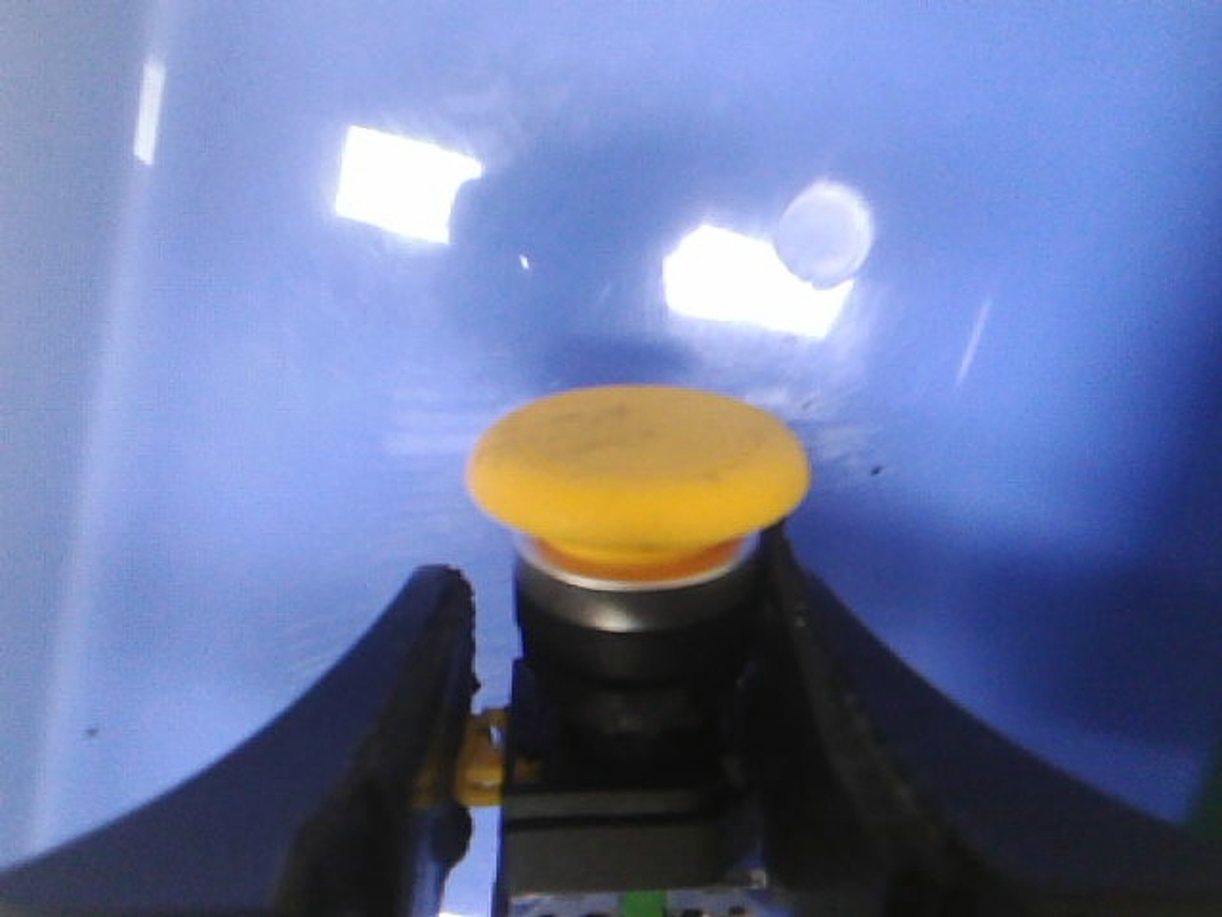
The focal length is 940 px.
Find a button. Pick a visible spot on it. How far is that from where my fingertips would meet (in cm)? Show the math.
Where the fingertips would meet: pixel (608, 688), depth ~ 11.6 cm
Button: pixel (636, 478), depth ~ 10.2 cm
Forward = object depth - fingertip depth = 10.2 - 11.6 = -1.4 cm
Right of the fingertips ~ 0.3 cm
Down from the fingertips ~ -2.7 cm
Straight-line distance = sqrt(forward**2 + right**2 + down**2) = sqrt((-1.4)**2 + 0.3**2 + (-2.7)**2) = 3.1 cm
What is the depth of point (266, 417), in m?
0.152
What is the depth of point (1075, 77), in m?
0.138
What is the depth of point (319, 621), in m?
0.160
